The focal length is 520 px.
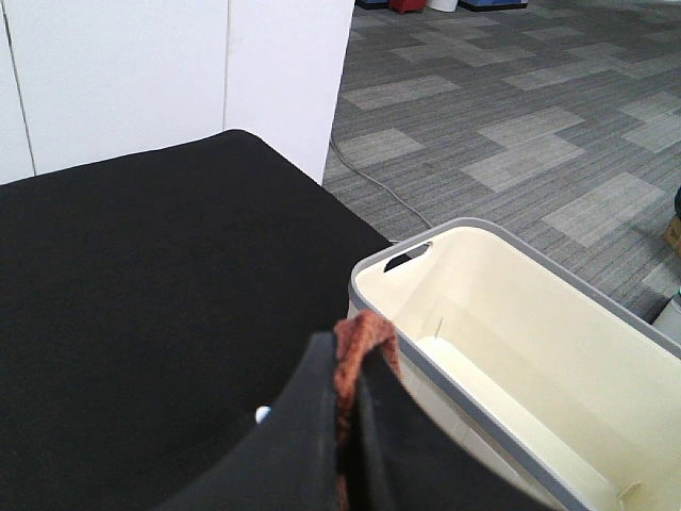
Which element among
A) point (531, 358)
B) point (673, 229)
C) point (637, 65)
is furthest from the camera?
point (637, 65)

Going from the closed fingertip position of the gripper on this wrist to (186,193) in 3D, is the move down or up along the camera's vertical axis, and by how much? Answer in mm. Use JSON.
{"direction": "up", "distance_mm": 105}

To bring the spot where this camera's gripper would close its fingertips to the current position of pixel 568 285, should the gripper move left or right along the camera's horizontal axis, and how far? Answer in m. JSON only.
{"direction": "right", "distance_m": 0.282}

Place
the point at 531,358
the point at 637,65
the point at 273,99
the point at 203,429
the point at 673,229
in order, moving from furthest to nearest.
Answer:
1. the point at 637,65
2. the point at 673,229
3. the point at 273,99
4. the point at 531,358
5. the point at 203,429

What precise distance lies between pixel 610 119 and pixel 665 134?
374 mm

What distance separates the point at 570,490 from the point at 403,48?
4282 millimetres

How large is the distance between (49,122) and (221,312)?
1.685 ft

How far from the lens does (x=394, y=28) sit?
4.71 metres

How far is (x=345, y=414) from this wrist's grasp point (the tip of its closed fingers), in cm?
2.3

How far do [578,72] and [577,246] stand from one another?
2.61m

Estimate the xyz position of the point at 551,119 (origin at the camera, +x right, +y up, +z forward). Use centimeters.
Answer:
(145.5, 76.9, 361.3)

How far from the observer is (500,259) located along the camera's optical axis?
0.71 m

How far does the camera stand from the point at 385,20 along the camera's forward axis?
190.68 inches

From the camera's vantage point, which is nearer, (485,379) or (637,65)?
(485,379)

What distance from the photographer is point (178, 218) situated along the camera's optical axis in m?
0.93

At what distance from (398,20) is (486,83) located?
1374mm

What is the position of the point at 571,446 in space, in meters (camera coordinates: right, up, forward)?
(0.301, -0.276, 0.684)

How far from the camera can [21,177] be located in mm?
975

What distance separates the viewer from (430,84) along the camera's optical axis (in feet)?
12.43

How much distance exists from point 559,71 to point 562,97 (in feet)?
1.92

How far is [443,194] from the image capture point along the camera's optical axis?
265.6 centimetres

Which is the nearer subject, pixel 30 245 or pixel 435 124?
pixel 30 245

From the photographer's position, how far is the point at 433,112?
11.264 feet

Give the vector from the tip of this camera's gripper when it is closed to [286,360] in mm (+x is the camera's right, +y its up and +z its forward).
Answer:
(-70, -142, 591)

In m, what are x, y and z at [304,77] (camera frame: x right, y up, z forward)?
(-0.088, 0.403, 1.369)

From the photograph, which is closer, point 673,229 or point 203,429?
point 203,429

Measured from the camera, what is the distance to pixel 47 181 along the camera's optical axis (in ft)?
3.13
